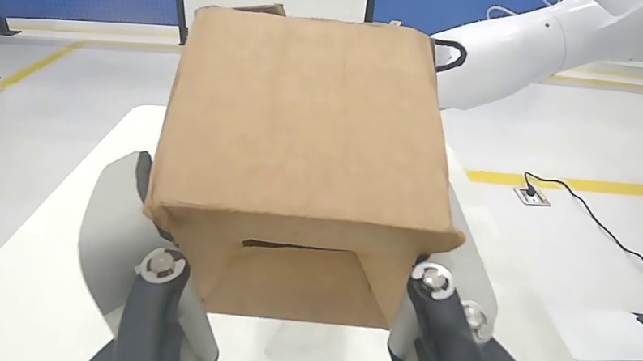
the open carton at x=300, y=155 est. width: 77 mm
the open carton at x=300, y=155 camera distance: 103 mm
